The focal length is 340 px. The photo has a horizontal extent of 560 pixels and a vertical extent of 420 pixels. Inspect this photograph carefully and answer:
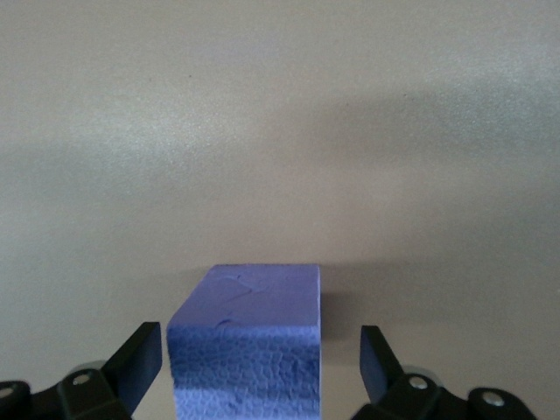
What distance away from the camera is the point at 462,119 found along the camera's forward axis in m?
0.15

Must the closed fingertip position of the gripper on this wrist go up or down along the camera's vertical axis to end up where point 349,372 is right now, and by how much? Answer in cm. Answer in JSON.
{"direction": "down", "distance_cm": 2.7}

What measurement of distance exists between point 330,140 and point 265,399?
0.12 m

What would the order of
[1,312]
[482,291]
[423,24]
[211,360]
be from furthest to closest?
[1,312] > [482,291] > [423,24] > [211,360]

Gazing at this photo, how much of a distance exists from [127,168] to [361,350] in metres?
0.15

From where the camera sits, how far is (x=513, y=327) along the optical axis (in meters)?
0.17

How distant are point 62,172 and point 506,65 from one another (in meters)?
0.23

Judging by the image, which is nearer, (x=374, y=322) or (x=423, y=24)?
(x=423, y=24)

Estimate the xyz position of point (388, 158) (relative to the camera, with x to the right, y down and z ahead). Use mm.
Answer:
(51, -26, 163)

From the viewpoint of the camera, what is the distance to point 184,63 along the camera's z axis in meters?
0.16

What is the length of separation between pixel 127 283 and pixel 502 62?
219 millimetres

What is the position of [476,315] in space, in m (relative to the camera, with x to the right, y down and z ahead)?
(0.101, 0.053, 0.175)

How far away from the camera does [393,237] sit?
0.560 ft

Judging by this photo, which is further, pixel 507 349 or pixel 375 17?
pixel 507 349

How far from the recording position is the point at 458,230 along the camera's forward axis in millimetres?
166

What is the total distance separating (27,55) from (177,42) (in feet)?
0.26

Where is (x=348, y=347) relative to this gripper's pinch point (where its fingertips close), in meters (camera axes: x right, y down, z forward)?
(0.047, 0.012, 0.022)

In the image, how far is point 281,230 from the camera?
176 mm

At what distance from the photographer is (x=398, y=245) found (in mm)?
171

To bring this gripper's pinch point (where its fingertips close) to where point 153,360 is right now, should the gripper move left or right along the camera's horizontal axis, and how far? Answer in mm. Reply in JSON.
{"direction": "left", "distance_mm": 44}

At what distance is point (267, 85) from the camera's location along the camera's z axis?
0.16 meters

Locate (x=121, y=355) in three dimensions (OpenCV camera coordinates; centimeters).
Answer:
(-5.8, 5.1, 12.0)

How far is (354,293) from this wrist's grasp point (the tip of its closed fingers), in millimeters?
55

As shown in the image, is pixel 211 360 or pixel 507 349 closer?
pixel 211 360

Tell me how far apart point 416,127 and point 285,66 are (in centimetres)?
6.7

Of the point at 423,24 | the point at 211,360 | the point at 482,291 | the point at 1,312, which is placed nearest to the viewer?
the point at 211,360

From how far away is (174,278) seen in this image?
0.19m
